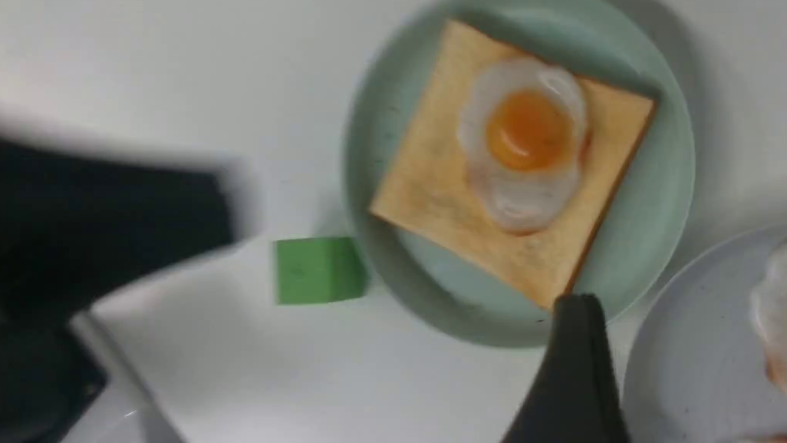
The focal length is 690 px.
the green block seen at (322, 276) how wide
About 4.7 centimeters
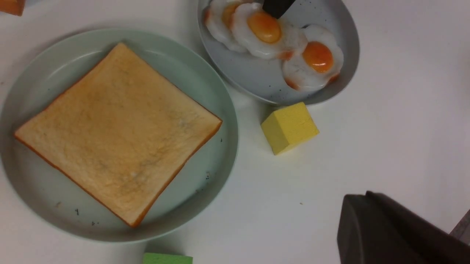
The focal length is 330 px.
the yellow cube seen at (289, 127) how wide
About 4.6 centimeters
